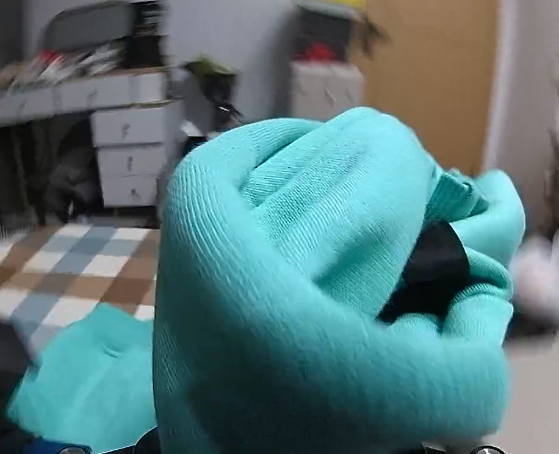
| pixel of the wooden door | x=422, y=35 |
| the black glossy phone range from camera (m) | Can't see any black glossy phone |
